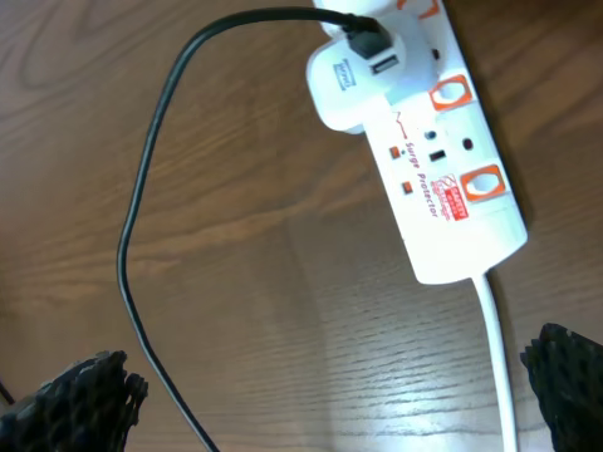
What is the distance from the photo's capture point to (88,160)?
405 millimetres

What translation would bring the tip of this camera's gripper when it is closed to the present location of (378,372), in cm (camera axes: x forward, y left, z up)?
(18.7, -5.2, -6.7)

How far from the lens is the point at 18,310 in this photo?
1.581 feet

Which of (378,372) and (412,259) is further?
(378,372)

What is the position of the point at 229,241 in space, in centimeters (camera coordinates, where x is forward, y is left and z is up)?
(33.4, 5.8, -1.3)

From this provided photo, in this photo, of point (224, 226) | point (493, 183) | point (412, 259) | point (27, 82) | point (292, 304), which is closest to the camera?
point (493, 183)

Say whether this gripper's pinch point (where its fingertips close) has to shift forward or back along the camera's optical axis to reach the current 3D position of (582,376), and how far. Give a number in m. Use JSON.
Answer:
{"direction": "back", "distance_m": 0.021}

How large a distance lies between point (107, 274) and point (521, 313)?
36.3cm

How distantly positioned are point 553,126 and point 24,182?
0.506 m

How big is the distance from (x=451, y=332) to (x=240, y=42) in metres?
0.259

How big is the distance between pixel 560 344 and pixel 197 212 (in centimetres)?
30.1

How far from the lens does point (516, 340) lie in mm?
239

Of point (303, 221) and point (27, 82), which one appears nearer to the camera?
point (303, 221)

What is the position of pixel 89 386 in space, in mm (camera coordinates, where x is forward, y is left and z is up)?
(84, 43, -33)

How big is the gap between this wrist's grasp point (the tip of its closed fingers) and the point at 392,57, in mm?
167

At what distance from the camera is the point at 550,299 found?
22.9 centimetres

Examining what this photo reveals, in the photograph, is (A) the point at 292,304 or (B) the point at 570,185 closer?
(B) the point at 570,185

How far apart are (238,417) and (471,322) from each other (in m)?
0.211

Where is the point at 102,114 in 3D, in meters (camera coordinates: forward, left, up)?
(0.391, 0.189, 0.106)

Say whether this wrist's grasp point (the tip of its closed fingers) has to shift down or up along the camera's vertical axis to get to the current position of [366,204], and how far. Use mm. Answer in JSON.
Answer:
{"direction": "up", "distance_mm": 49}

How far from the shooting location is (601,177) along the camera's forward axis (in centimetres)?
21.3

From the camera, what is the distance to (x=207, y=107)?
33.2 cm

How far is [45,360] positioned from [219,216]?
30.2cm

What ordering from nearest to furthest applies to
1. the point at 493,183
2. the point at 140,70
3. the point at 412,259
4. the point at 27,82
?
the point at 493,183 < the point at 412,259 < the point at 140,70 < the point at 27,82

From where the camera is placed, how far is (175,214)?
35.8 centimetres

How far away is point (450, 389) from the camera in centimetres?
26.1

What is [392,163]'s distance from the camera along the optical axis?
24.1cm
